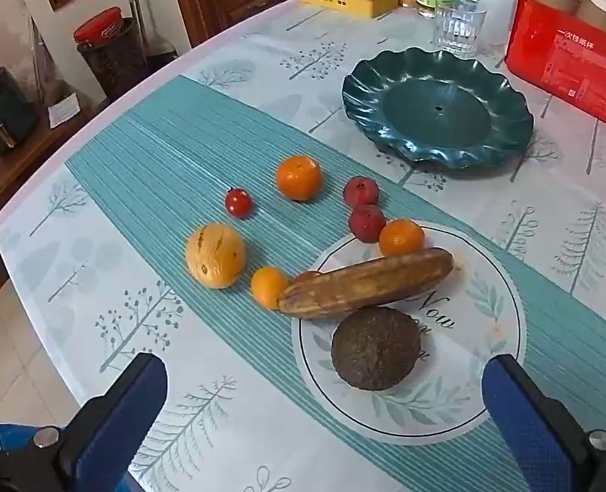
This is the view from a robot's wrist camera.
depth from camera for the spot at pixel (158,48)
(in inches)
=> The estimated depth of the spot at pixel (158,48) from the camera is 56.3 in.
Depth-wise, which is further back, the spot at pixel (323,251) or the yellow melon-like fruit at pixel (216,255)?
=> As for the spot at pixel (323,251) and the yellow melon-like fruit at pixel (216,255), the farther away is the spot at pixel (323,251).
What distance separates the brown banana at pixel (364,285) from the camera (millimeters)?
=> The distance between the lens and the brown banana at pixel (364,285) is 262 mm.
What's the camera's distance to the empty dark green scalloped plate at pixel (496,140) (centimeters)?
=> The distance between the lens and the empty dark green scalloped plate at pixel (496,140) is 39.3 cm.
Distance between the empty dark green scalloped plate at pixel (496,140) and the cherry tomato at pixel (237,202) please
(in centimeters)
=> The segment joining the empty dark green scalloped plate at pixel (496,140) and the cherry tomato at pixel (237,202) has a length of 30.3 cm.
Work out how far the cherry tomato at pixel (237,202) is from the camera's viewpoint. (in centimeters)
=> In camera coordinates, the cherry tomato at pixel (237,202) has a depth of 36.4 cm.
